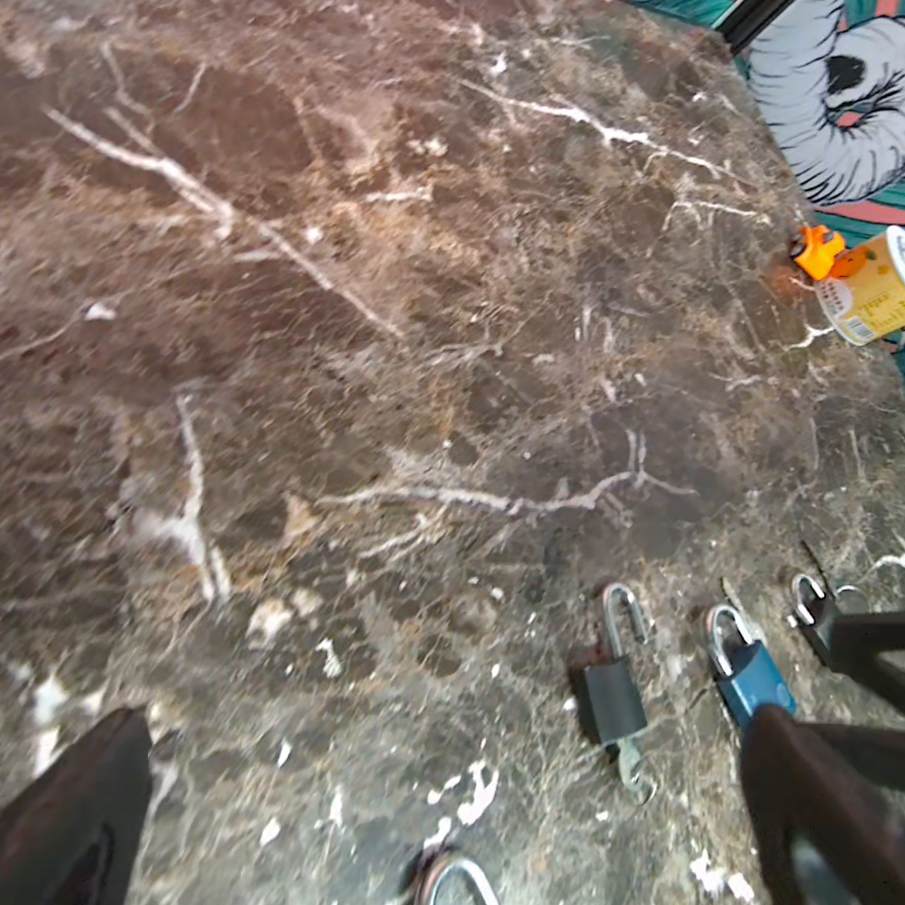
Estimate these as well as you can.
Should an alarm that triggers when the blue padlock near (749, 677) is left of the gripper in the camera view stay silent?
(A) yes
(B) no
A
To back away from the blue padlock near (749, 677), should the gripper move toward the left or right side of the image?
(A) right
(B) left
B
